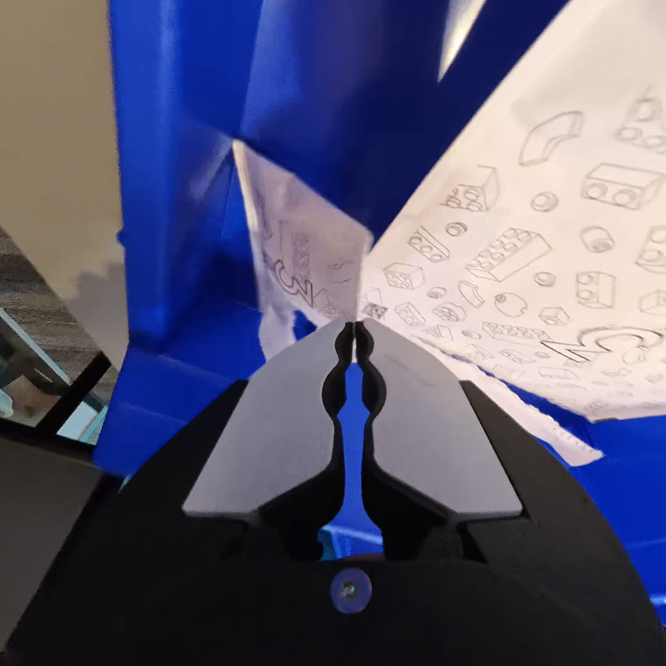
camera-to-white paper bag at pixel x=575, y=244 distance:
10.6 cm
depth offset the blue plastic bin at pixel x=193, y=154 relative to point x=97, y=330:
-13.4 cm
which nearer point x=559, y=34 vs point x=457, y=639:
point x=457, y=639
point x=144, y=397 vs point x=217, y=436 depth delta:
8.2 cm
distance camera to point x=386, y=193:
15.2 cm
